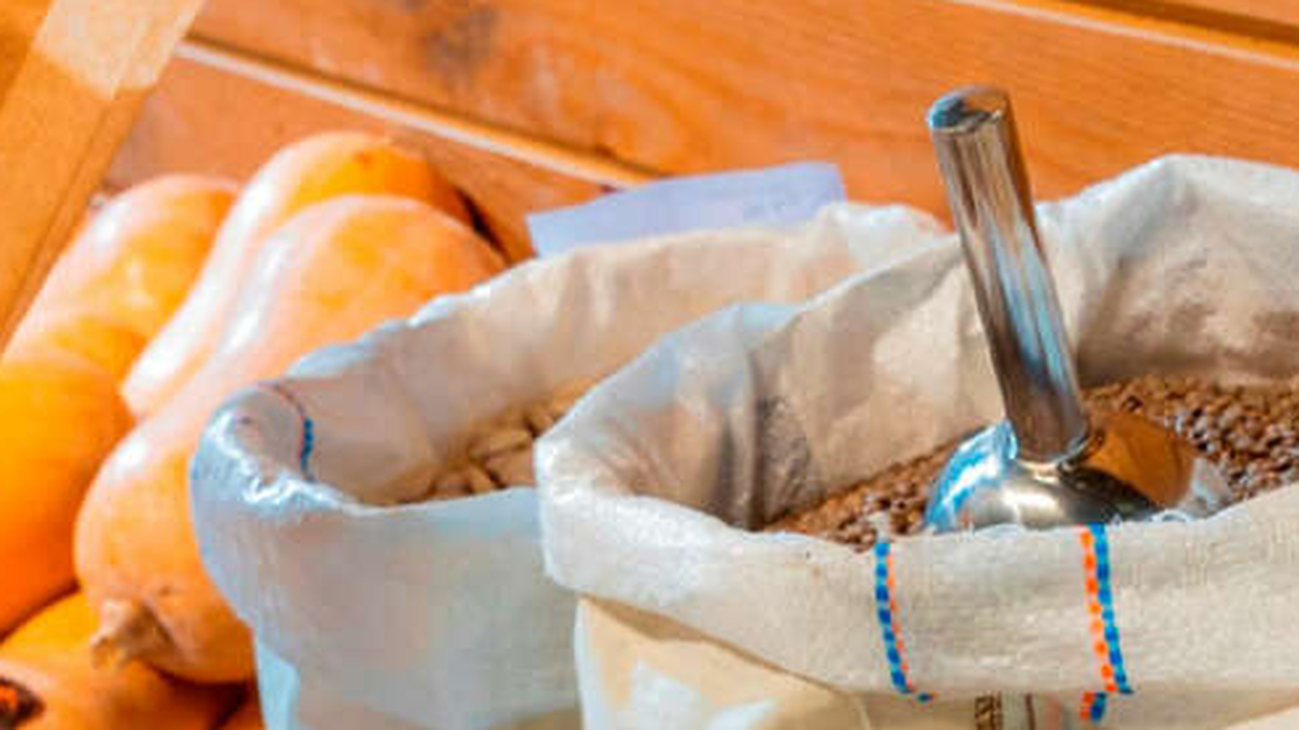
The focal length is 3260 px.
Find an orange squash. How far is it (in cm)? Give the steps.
Location: (254, 346)
Endpoints: (96, 657), (401, 198)
Size in pixels = sqrt((401 - 96)**2 + (657 - 198)**2) = 551 px
True size ~ 21.5 cm
Depth = focal length * true size / size in pixels = 3260 * 21.5 / 551 = 127.2 cm
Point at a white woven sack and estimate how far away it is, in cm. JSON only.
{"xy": [1084, 697], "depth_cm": 83.6}
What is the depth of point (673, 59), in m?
1.218
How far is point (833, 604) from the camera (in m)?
0.840
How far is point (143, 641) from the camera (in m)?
1.274
